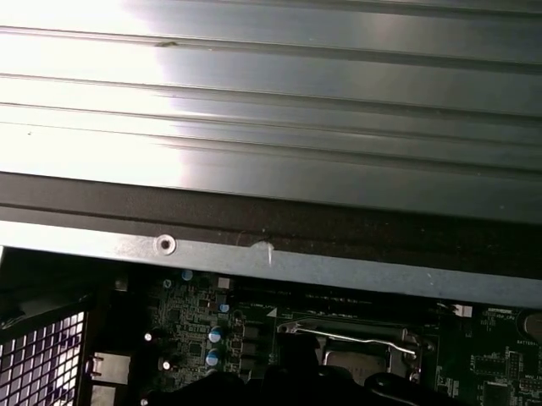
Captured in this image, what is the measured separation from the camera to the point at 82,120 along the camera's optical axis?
0.854 ft

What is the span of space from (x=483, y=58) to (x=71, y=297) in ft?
1.004

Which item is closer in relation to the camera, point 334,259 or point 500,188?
point 334,259

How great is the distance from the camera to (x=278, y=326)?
22.3cm

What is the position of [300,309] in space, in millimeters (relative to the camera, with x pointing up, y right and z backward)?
(-68, 19, -222)

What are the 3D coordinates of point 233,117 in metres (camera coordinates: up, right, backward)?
(0.068, -0.029, -0.253)

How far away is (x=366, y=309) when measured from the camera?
219 millimetres

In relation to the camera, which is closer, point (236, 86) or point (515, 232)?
point (515, 232)

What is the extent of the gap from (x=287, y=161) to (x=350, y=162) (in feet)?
0.152

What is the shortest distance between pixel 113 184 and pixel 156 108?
0.197 meters

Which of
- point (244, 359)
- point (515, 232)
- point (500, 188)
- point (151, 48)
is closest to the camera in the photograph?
point (515, 232)

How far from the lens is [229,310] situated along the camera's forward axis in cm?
22.5

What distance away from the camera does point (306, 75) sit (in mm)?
250

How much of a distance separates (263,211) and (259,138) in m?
0.182

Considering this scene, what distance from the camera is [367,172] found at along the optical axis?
246 mm

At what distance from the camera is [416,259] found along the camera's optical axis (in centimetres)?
7.6

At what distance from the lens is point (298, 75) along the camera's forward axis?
0.251 m

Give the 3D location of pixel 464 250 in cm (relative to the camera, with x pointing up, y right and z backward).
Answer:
(-1.0, 4.4, -7.5)

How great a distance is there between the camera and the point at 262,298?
22.4 centimetres

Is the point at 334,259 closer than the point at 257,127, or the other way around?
the point at 334,259

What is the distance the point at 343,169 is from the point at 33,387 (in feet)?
0.723

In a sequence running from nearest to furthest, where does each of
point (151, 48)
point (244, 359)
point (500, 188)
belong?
point (244, 359) < point (500, 188) < point (151, 48)

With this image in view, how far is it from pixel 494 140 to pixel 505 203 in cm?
4.6
